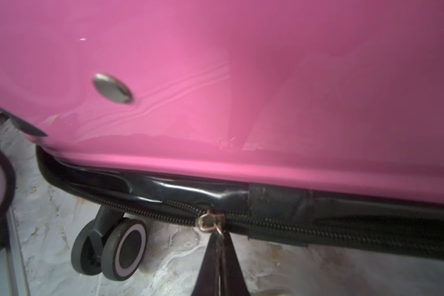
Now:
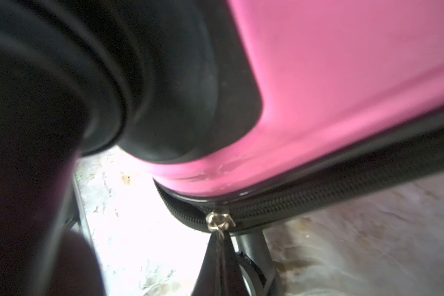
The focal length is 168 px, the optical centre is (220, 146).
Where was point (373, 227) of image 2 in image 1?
[334, 254]
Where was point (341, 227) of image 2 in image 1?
[308, 255]
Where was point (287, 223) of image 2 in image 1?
[260, 251]
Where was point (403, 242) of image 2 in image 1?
[357, 269]
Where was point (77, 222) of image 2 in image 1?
[5, 248]
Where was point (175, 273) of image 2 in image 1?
out of view
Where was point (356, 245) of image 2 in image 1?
[320, 272]
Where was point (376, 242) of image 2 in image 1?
[336, 269]
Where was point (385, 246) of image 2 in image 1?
[343, 273]
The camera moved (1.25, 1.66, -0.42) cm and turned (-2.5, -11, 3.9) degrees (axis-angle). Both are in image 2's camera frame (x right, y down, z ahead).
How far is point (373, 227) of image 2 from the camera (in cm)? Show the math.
Match in image 1: (334, 254)
Lens distortion: small, but non-square pixels can throw off triangulation
Depth by eye ≈ 14.5 cm
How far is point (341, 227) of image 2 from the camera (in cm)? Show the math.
Match in image 1: (308, 255)
Lens distortion: small, but non-square pixels can throw off triangulation
Depth by eye ≈ 15.3 cm
